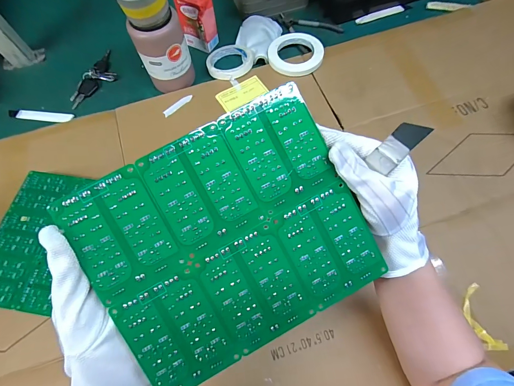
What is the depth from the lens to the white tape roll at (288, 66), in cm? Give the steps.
Edge pixels: (267, 54), (324, 54)
True size parallel to the image plane ≈ 12.0 cm
Apparent size = 324 − 267 = 57 px
Focal length ≈ 290 px
Depth = focal length × true size / apparent size = 290 × 12.0 / 57 = 61.1 cm
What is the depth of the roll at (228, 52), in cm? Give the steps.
Edge pixels: (205, 62), (254, 62)
True size parallel to the image plane ≈ 10.2 cm
Apparent size = 254 − 205 = 49 px
Depth = focal length × true size / apparent size = 290 × 10.2 / 49 = 60.4 cm
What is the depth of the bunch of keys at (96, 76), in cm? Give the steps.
Edge pixels: (110, 50), (72, 109)
True size parallel to the image plane ≈ 15.0 cm
Apparent size = √((110 − 72)² + (109 − 50)²) = 70 px
Depth = focal length × true size / apparent size = 290 × 15.0 / 70 = 62.1 cm
